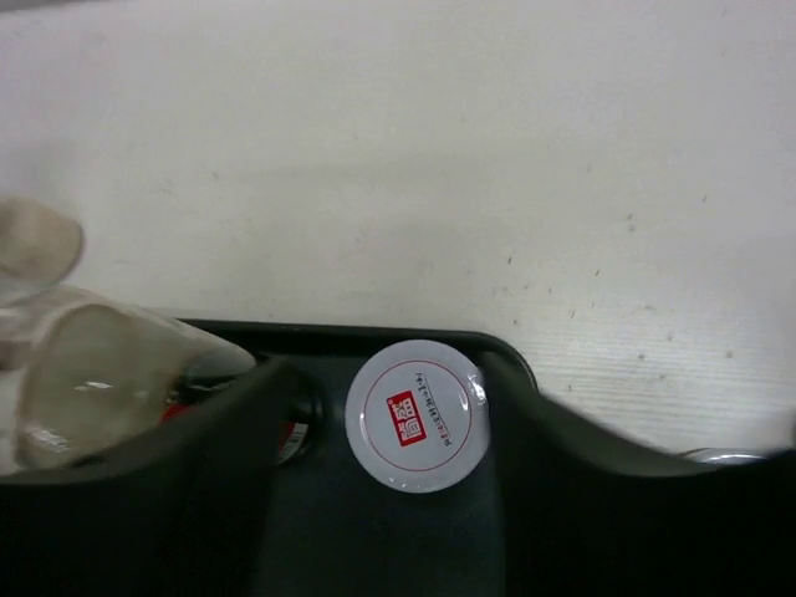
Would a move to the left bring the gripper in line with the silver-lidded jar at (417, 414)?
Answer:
No.
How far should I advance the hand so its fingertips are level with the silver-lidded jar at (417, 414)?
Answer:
Around 12mm forward.
